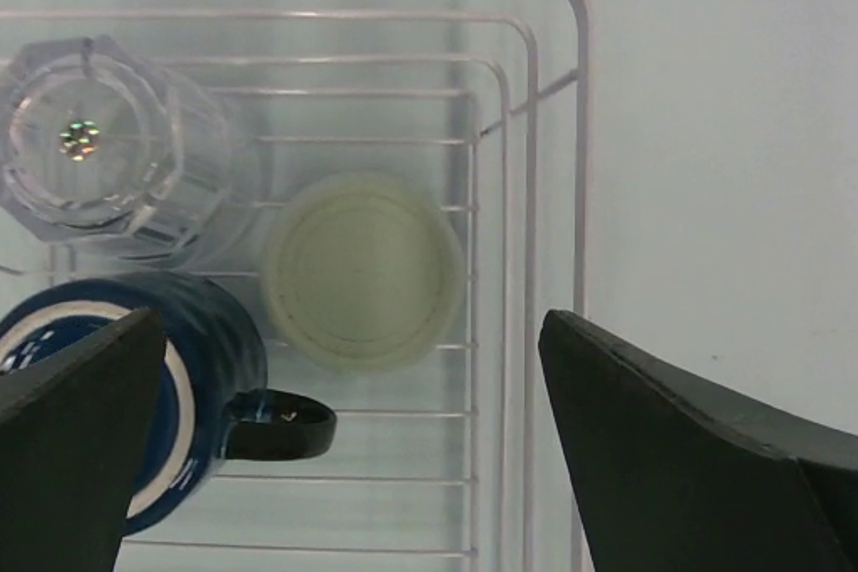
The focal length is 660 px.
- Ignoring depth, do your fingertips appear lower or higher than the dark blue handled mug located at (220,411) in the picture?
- In the picture, the fingertips appear higher than the dark blue handled mug located at (220,411).
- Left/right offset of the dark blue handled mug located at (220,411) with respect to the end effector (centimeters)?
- 4.3cm to the left or so.
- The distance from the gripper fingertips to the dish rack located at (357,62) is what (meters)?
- About 0.189m.
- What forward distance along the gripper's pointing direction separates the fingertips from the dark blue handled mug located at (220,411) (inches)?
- The dark blue handled mug located at (220,411): 0.5in.
